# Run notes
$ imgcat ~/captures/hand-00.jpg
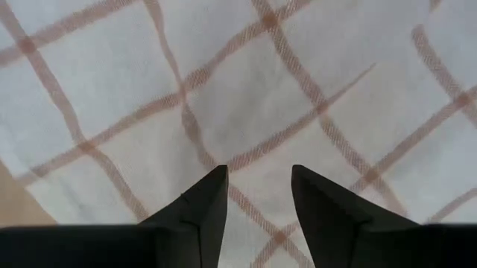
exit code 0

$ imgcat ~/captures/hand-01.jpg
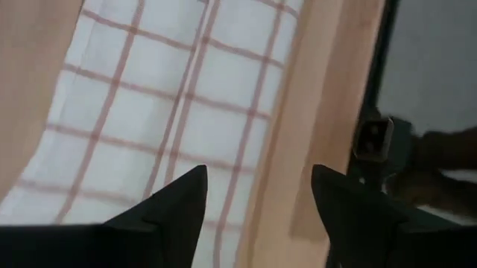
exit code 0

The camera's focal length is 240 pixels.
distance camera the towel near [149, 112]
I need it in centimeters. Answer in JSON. {"estimate_cm": 25.4}
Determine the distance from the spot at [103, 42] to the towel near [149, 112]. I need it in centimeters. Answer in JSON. {"estimate_cm": 8.5}
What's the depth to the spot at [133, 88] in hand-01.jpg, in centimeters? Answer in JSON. {"estimate_cm": 25.1}
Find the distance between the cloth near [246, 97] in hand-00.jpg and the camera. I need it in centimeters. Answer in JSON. {"estimate_cm": 13.6}
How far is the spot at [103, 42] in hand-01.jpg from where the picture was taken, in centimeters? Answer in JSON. {"estimate_cm": 24.7}
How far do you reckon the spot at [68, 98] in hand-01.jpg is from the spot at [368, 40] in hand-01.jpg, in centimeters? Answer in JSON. {"estimate_cm": 34.9}
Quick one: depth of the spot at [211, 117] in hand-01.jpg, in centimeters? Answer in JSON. {"estimate_cm": 26.6}
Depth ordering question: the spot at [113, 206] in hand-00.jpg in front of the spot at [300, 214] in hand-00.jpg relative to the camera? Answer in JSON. {"estimate": false}
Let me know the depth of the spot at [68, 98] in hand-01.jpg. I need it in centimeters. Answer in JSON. {"estimate_cm": 24.1}
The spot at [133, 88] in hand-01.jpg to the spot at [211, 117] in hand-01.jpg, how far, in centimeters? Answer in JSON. {"estimate_cm": 8.6}
